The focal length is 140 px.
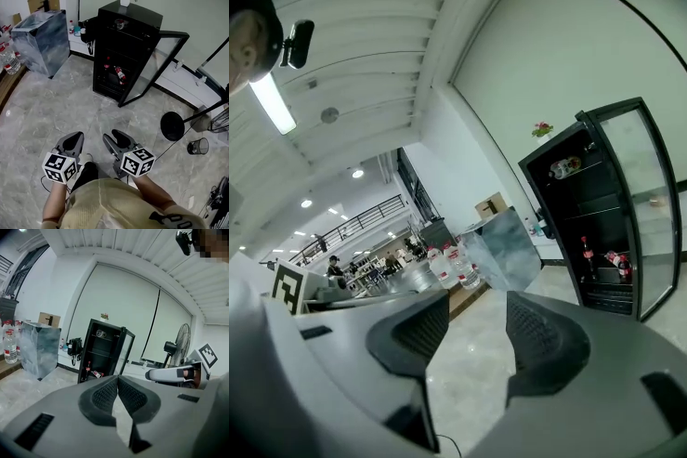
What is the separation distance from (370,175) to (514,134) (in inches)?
285.40

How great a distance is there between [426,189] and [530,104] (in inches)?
117.48

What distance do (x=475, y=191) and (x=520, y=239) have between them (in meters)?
0.881

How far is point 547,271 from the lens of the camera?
4.354 feet

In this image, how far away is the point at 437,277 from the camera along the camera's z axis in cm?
198.9

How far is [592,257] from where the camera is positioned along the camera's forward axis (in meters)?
0.616

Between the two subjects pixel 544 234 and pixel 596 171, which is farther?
pixel 544 234

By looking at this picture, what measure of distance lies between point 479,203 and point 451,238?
1018 mm

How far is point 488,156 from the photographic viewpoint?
1.375 meters

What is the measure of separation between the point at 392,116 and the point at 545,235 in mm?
2820

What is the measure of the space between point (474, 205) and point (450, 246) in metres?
0.702

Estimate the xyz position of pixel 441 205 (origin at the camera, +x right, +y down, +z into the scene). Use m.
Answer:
(-0.381, -0.543, 3.138)

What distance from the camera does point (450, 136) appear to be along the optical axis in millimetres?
1658

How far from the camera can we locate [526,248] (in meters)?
1.366

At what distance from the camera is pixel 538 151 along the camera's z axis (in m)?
0.505

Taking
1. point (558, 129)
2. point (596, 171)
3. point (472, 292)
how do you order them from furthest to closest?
point (472, 292) → point (558, 129) → point (596, 171)

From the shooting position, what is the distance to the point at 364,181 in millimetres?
6113

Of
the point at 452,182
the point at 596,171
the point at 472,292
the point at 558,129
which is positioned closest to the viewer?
the point at 596,171

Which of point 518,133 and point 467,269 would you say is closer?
point 518,133

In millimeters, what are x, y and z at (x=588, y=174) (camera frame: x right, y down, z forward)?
(723, -311, 558)

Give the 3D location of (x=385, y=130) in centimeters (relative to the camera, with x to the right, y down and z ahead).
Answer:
(-132.1, -170.5, 205.7)

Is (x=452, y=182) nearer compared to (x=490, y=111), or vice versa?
(x=490, y=111)

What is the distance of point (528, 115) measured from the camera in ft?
3.030
